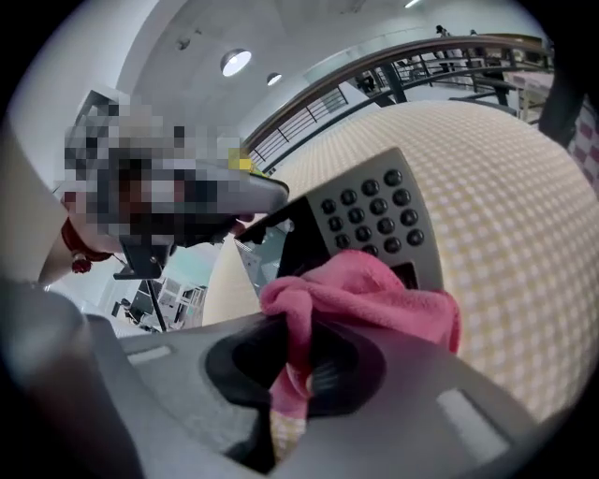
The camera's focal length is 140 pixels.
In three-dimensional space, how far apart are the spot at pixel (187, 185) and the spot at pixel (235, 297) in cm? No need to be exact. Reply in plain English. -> The segment joining the spot at pixel (187, 185) and the spot at pixel (235, 297) has a length of 30 cm.
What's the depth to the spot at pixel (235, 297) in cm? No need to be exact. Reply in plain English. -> From where the picture was taken, the spot at pixel (235, 297) is about 31 cm away.
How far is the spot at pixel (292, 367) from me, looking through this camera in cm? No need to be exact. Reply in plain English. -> In this image, the depth of the spot at pixel (292, 367) is roughly 9 cm.
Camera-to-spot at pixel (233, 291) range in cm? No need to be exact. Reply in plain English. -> The spot at pixel (233, 291) is at a depth of 33 cm.
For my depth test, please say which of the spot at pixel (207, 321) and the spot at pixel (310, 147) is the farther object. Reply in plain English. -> As for the spot at pixel (207, 321) and the spot at pixel (310, 147), the farther away is the spot at pixel (310, 147).
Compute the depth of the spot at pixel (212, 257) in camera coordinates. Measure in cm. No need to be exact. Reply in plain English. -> From the viewpoint of this photo, the spot at pixel (212, 257) is 154 cm away.
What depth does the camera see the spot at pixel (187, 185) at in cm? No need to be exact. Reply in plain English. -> The distance from the camera to the spot at pixel (187, 185) comes out to 8 cm.
